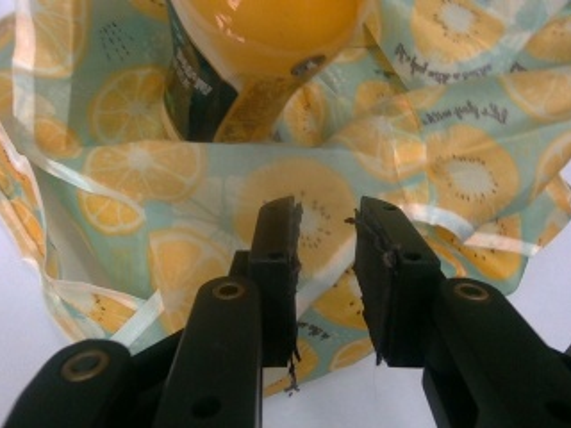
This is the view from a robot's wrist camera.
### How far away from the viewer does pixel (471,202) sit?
I'd estimate 6.3 inches.

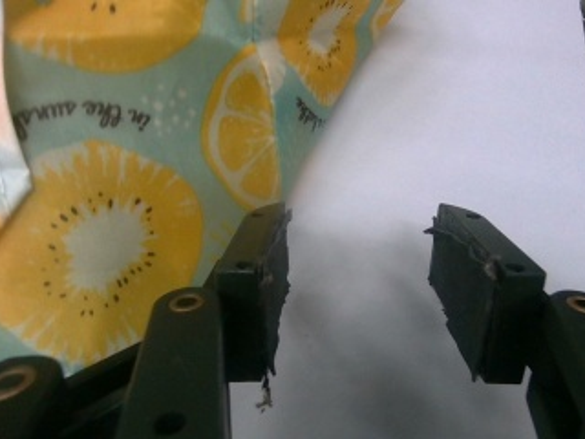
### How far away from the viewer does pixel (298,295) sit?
I'd estimate 4.5 inches.

